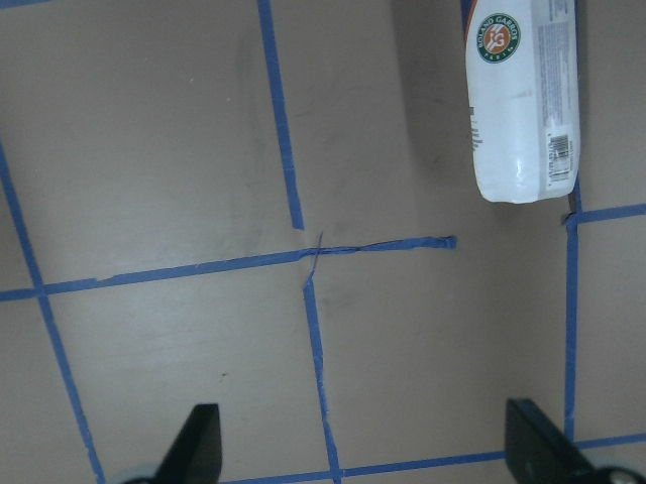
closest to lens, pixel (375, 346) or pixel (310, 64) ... Pixel (310, 64).
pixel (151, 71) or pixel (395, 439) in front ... Pixel (151, 71).
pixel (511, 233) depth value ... 0.415 m.
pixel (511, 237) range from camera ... 0.416 m.
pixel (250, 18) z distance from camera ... 0.368 m.
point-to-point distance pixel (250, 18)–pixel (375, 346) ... 0.305 m.
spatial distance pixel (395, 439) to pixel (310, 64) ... 0.366 m.
